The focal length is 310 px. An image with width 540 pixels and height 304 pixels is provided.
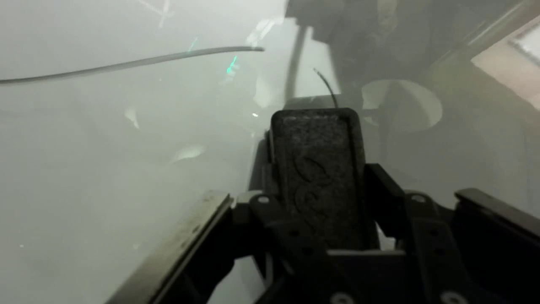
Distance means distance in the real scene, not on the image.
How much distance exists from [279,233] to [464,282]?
49 mm

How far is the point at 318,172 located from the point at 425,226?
0.07 m

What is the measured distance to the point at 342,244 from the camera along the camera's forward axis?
14.6cm

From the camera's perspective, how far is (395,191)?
0.13m

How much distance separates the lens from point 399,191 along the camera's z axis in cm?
13.4

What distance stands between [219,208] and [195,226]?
1.3 centimetres

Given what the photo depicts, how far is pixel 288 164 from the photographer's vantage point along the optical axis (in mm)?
157

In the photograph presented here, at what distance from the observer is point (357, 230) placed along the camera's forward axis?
0.15m

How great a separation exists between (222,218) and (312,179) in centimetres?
6.0

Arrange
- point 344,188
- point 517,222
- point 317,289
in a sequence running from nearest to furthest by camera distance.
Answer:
point 317,289, point 517,222, point 344,188

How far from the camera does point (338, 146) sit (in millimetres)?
166

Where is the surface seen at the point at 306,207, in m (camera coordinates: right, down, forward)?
(0.018, 0.027, 0.150)

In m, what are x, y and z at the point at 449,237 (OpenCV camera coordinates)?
(0.055, 0.026, 0.094)

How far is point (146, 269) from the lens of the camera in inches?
3.38

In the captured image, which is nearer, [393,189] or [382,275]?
[382,275]

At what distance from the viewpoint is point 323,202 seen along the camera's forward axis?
0.15m

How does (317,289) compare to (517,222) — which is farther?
(517,222)

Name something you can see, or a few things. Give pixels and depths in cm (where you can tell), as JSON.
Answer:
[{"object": "eraser", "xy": [314, 147], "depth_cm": 16.3}, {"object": "short dark curve", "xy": [328, 85]}, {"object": "whiteboard", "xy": [76, 203]}]
